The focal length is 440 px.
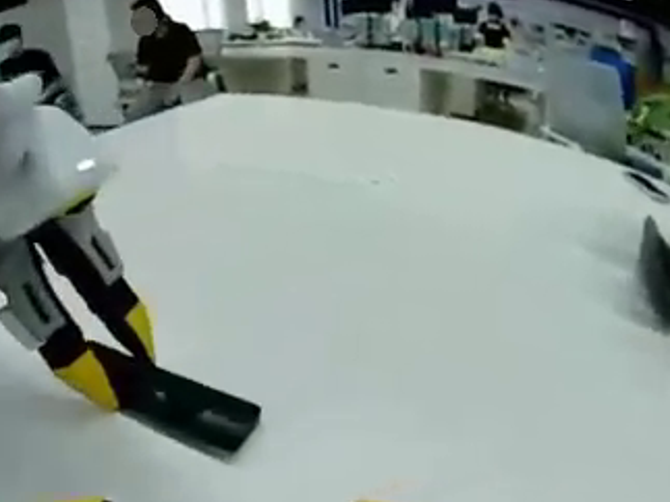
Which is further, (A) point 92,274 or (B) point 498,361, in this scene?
(B) point 498,361

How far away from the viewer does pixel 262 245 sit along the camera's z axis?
45.9cm

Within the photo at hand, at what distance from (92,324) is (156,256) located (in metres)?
0.119

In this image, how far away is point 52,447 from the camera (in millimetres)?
220

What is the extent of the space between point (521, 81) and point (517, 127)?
6.176 feet

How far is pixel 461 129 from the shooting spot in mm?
954

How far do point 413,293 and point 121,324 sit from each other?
254 millimetres

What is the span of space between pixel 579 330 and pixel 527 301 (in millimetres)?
61

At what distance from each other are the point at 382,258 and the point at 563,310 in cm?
19.6

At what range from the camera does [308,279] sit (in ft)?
1.342

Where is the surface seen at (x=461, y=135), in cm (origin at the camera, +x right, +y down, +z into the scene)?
(28.5, -24.9, 90.9)

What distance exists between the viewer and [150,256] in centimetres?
43.3

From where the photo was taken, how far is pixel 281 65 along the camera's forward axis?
314.9cm

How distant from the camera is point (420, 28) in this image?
3831 mm

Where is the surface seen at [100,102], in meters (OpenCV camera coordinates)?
(-1.550, -1.075, 2.585)

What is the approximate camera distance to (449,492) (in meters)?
0.228

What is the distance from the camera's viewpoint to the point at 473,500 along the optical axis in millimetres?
223

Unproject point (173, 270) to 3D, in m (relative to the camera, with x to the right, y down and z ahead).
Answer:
(-0.159, 0.019, 0.411)

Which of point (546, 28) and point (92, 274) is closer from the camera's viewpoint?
point (92, 274)

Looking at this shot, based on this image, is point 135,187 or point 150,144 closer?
point 135,187

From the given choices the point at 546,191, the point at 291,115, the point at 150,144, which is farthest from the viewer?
the point at 291,115

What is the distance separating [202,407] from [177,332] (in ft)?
0.311

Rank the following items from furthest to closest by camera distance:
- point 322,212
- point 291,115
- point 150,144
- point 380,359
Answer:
point 291,115
point 150,144
point 322,212
point 380,359
